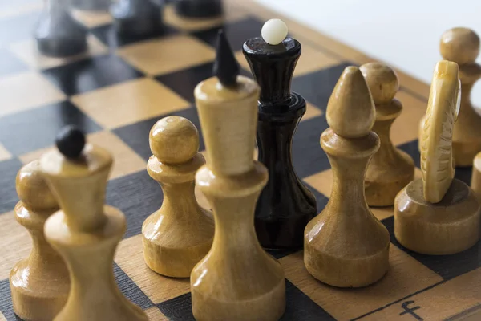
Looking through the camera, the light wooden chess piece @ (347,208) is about 39.1 centimetres away.
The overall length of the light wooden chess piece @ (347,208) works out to 6.8 centimetres.
